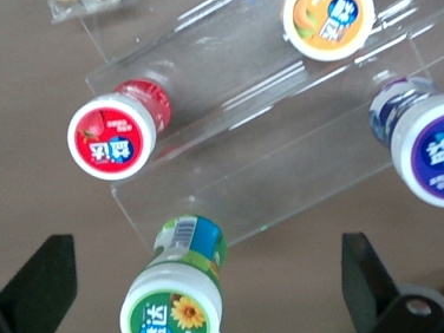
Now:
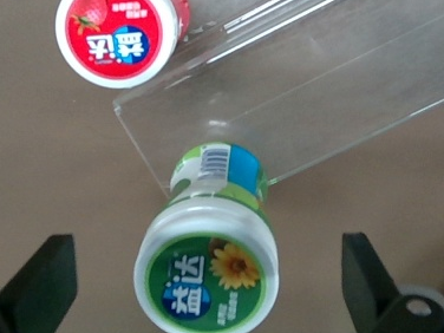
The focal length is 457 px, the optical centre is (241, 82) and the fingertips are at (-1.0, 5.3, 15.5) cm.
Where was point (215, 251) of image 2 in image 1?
[173, 302]
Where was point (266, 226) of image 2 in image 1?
[213, 283]
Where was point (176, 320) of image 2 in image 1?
out of view
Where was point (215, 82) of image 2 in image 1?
[186, 168]
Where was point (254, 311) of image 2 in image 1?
out of view
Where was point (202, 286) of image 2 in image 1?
[166, 327]
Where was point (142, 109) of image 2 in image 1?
[132, 190]
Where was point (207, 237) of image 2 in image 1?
[168, 293]
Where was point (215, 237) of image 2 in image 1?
[173, 293]
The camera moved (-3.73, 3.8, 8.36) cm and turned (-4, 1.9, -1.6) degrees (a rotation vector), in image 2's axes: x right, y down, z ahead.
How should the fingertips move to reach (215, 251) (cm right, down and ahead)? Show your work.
Match in image 1: (173, 302)
Lens distortion: small
With the camera's turn undone = (173, 302) rotated by (4, -1.9, 1.6) degrees = (154, 263)
Parallax in x = 154 - 215 = -61 px
Pixels from centre = 154 - 241 = -87 px
Depth = (focal length · move right - pixels from centre · move ahead) / parallax = (457 · (-3.73) - (-87) · 8.36) / (-61) = (-1704.61 - (-727.32)) / (-61) = -977.29 / (-61) = 16.0 cm
Right of the camera = (x - centre x) · depth / focal length = (215 - 241) · 16.0 / 457 = -0.9 cm
Down from the camera = (y - centre y) · depth / focal length = (251 - 82) · 16.0 / 457 = 5.9 cm
Offset = (right, down, depth) - fingertips = (-0.9, 5.9, 16.0) - (-1.0, 5.3, 15.5) = (0.1, 0.6, 0.5) cm
Between the fingers? yes
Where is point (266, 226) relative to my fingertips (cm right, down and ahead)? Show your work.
Match in image 1: (213, 283)
Lens distortion: small
With the camera's turn undone = (213, 283) rotated by (4, -1.9, 1.6) degrees = (194, 245)
Parallax in x = 194 - 266 = -72 px
Pixels from centre = 194 - 241 = -47 px
Depth = (focal length · move right - pixels from centre · move ahead) / parallax = (457 · (-3.73) - (-47) · 8.36) / (-72) = (-1704.61 - (-392.92)) / (-72) = -1311.69 / (-72) = 18.2 cm
Right of the camera = (x - centre x) · depth / focal length = (266 - 241) · 18.2 / 457 = 1.0 cm
Down from the camera = (y - centre y) · depth / focal length = (226 - 82) · 18.2 / 457 = 5.7 cm
Offset = (right, down, depth) - fingertips = (1.0, 5.7, 18.2) - (-1.0, 5.3, 15.5) = (2.0, 0.4, 2.7) cm
Between the fingers? no
